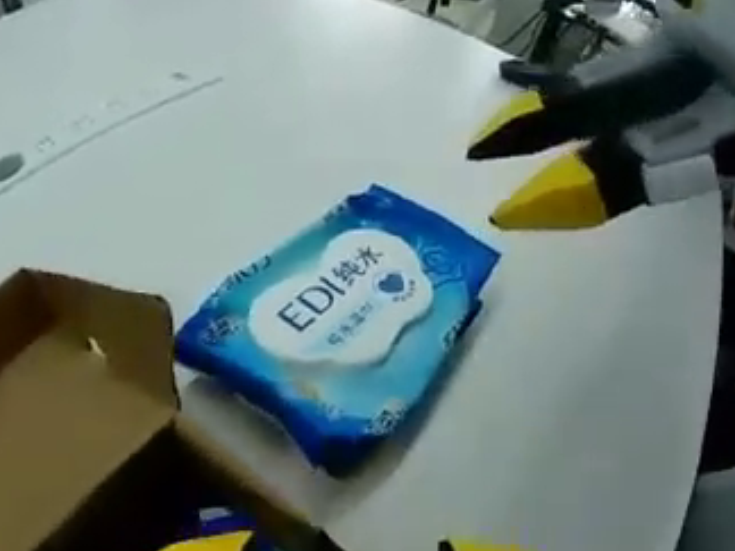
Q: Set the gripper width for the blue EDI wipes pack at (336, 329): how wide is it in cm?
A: 11.2 centimetres.
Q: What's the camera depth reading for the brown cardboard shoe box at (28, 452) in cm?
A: 15.2 centimetres.
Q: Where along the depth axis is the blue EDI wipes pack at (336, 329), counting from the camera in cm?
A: 24.0 centimetres.
